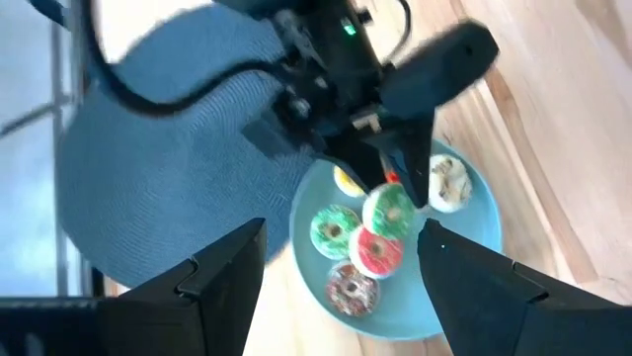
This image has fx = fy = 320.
Q1. how far left right up down to get on the blue plate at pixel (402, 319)
Round it.
A1. right: 6 centimetres; down: 16 centimetres

Q2. So how far away from us is the blue plate in this picture? Round it.
A2. 28 centimetres

